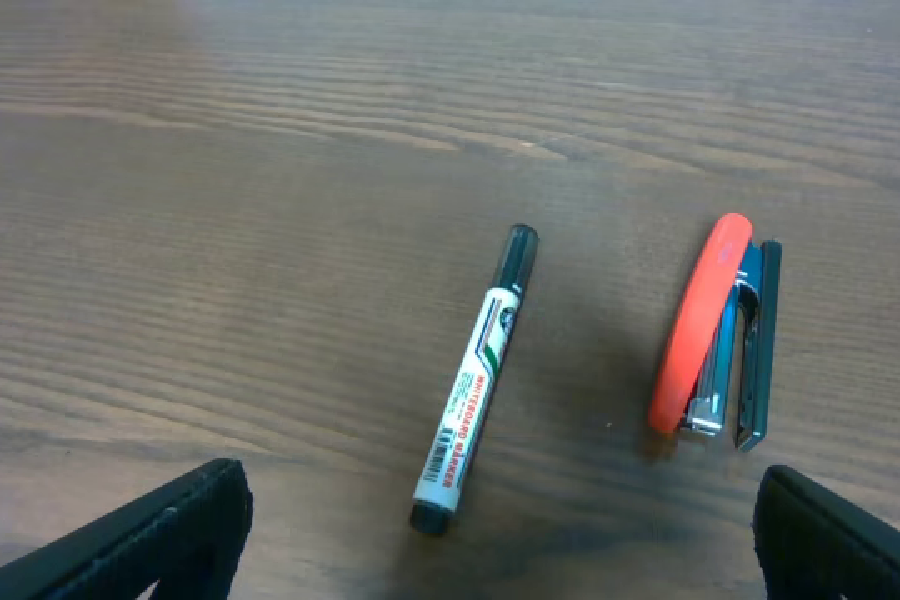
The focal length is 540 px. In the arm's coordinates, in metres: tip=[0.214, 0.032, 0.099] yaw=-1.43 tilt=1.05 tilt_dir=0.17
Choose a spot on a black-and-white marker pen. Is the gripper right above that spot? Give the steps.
Black-and-white marker pen: at (437, 492)
Spot straight below the gripper: (508, 573)
Error right in the picture ≈ -0.024 m
Error up in the picture ≈ 0.024 m
Picture right, in the arm's axes = (cos(yaw), sin(yaw)) = (cos(-1.43), sin(-1.43)) = (0.140, -0.990)
Picture up, in the arm's axes = (-sin(yaw), cos(yaw)) = (0.990, 0.140)
Move = error right × picture right + error up × picture up = -0.024 × (0.140, -0.990) + 0.024 × (0.990, 0.140) = (0.020, 0.027) m
New position = tip + move = (0.214, 0.032) + (0.020, 0.027) = (0.234, 0.059) m
Distance to move = √(0.020² + 0.027²) = 0.034 m
Lined up (within 0.02 m)? 0.034 ≥ 0.02, so no
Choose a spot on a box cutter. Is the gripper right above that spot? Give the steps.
Box cutter: at (734, 284)
Spot straight below the gripper: (508, 573)
Error right in the picture ≈ 0.095 m
Error up in the picture ≈ 0.105 m
Picture right, in the arm's axes = (cos(yaw), sin(yaw)) = (cos(-1.43), sin(-1.43)) = (0.140, -0.990)
Picture up, in the arm's axes = (-sin(yaw), cos(yaw)) = (0.990, 0.140)
Move = error right × picture right + error up × picture up = 0.095 × (0.140, -0.990) + 0.105 × (0.990, 0.140) = (0.117, -0.079) m
New position = tip + move = (0.214, 0.032) + (0.117, -0.079) = (0.331, -0.047) m
Distance to move = √(0.117² + (-0.079)²) = 0.141 m
Lined up (within 0.02 m)? 0.141 ≥ 0.02, so no
